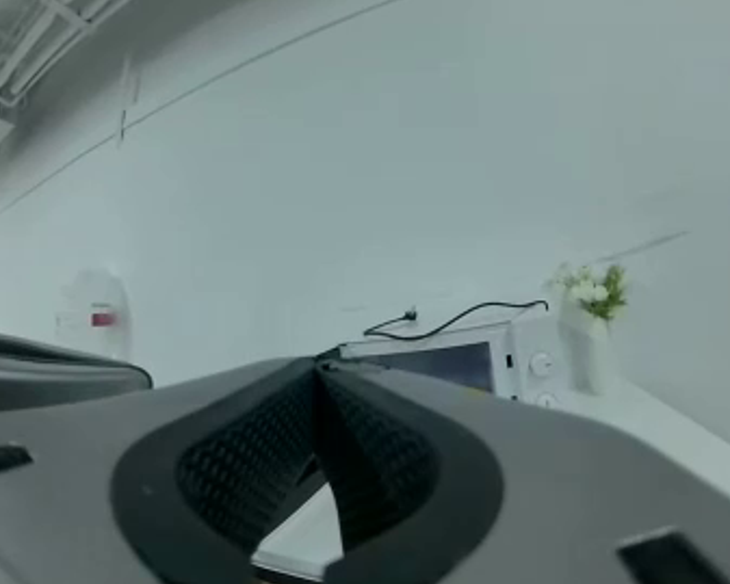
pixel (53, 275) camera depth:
180 cm
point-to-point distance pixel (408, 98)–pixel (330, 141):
33 cm
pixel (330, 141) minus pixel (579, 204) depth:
23 cm
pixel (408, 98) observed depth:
101 cm
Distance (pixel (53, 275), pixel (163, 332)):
141 cm
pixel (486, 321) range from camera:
71 cm
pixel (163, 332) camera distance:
138 cm
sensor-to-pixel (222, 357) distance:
127 cm
